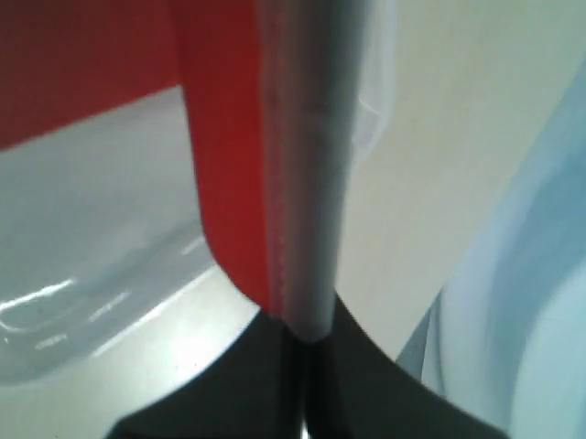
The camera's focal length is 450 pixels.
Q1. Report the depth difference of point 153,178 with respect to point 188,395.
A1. That's about 10.1 centimetres.

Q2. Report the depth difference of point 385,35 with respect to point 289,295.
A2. That's about 8.7 centimetres.

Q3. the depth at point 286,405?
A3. Roughly 6.5 centimetres.

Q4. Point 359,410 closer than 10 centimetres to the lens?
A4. Yes

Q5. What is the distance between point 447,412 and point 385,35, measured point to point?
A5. Straight line: 16.6 centimetres.

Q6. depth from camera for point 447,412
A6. Somewhere near 6.2 centimetres.

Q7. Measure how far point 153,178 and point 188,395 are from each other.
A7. ~11.3 centimetres

